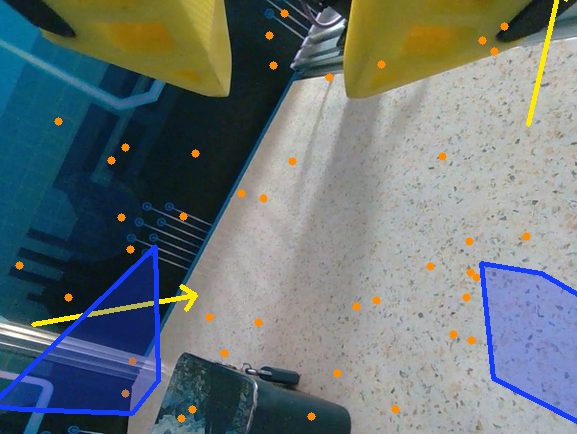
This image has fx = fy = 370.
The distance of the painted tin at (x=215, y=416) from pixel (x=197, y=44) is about 23.8 cm.
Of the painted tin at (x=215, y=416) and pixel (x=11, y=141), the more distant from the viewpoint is pixel (x=11, y=141).
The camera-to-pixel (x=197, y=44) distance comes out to 6.5 cm.
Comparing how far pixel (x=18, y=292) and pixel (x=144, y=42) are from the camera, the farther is pixel (x=18, y=292).
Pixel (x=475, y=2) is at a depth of 5.8 cm.
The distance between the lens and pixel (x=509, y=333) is 17.9 cm.
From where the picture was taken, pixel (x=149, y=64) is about 7.2 cm away.
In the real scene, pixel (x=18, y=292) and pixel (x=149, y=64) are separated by 84.8 cm, point to point.
